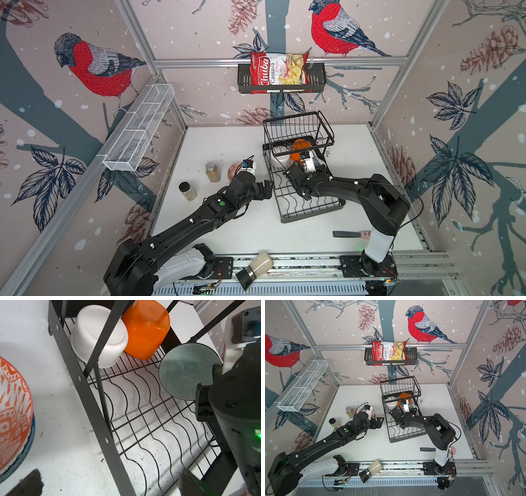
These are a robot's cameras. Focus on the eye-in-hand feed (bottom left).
How close are the fingertips to the teal bowl seen at <184, 370>, distance-wise, in centimeters? -> About 27.8 centimeters.
sideways + vertical offset from gripper axis to the orange bowl seen at <147, 328>
Measure in centimeters. -> Right: 7.7 centimeters and up: 6.8 centimeters.
Is the white bowl seen at <89, 324> left or right of the robot hand? -> Left.
